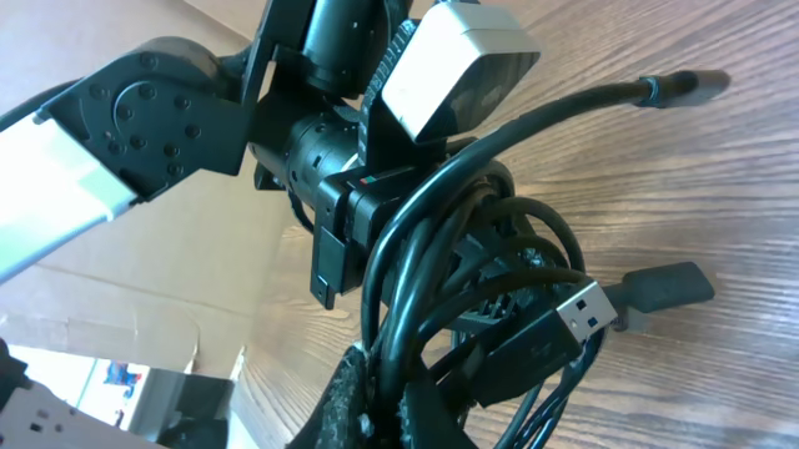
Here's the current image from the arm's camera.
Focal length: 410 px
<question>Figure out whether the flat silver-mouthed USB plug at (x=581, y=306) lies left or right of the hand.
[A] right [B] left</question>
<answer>A</answer>
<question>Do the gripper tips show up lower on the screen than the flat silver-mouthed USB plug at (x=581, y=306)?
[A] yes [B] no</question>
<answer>A</answer>
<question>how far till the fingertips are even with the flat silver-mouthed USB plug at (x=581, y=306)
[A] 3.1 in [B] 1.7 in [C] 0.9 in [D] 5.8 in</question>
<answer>B</answer>
